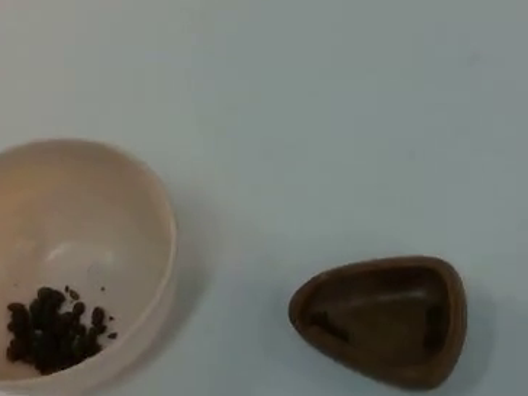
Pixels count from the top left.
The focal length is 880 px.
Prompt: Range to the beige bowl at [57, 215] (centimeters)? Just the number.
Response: 52.2

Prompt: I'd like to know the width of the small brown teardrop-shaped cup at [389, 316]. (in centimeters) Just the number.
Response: 9.2

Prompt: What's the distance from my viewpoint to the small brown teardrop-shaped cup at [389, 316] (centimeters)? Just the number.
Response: 48.7

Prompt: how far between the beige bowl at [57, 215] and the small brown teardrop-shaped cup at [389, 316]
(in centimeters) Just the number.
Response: 20.4

